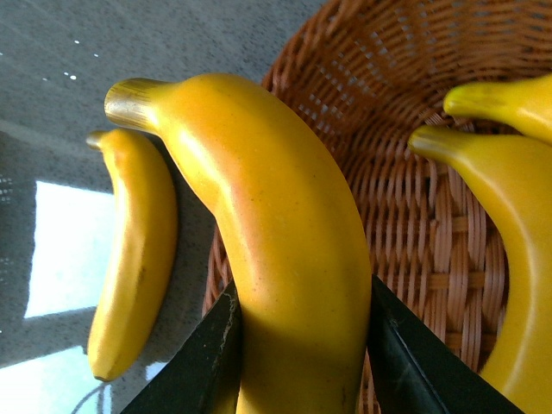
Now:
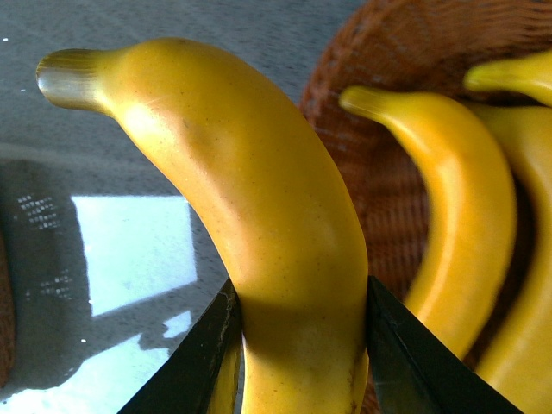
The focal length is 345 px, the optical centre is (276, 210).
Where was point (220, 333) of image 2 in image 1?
on the gripper
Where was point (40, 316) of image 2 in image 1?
out of view
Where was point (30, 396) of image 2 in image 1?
out of view
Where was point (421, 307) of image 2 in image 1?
hidden
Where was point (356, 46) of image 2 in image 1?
[328, 35]
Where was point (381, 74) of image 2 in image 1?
[357, 77]
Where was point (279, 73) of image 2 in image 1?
[257, 70]
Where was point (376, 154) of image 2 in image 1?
[343, 170]
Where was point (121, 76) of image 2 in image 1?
moved
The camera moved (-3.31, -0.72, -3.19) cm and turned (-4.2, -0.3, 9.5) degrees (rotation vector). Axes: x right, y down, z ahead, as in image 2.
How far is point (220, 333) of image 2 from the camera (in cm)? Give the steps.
In image 1: it moves with the camera, so can't triangulate
Depth by eye ≈ 7.4 cm
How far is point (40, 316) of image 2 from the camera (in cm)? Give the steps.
In image 1: out of view, so can't triangulate
Depth by eye ≈ 39.2 cm
